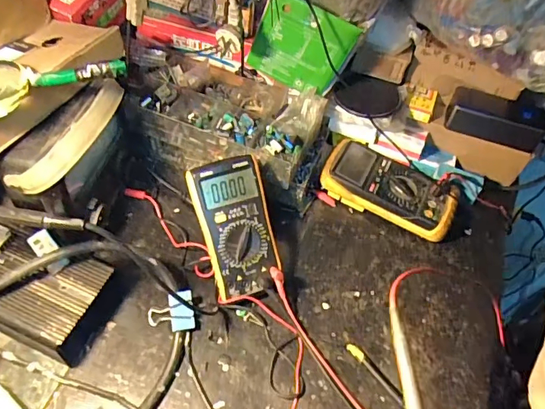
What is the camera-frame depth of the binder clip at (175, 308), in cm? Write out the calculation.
Edges: (147, 314), (195, 314)
Real span across the line of sight ≈ 5.6 cm
Apparent span = 195 - 147 = 48 px
Focal length ≈ 460 px
Depth = focal length * real span / apparent span = 460 * 5.6 / 48 = 53.7 cm
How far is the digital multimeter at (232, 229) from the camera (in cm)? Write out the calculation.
Edges: (218, 160), (256, 294)
Real span across the line of sight ≈ 17.2 cm
Apparent span = sqrt((256 - 218)^2 + (294 - 160)^2) = 139 px
Depth = focal length * real span / apparent span = 460 * 17.2 / 139 = 56.9 cm
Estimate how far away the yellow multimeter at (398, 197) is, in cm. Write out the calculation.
Edges: (325, 162), (454, 219)
Real span across the line of sight ≈ 20.8 cm
Apparent span = sqrt((454 - 325)^2 + (219 - 162)^2) = 141 px
Depth = focal length * real span / apparent span = 460 * 20.8 / 141 = 67.9 cm
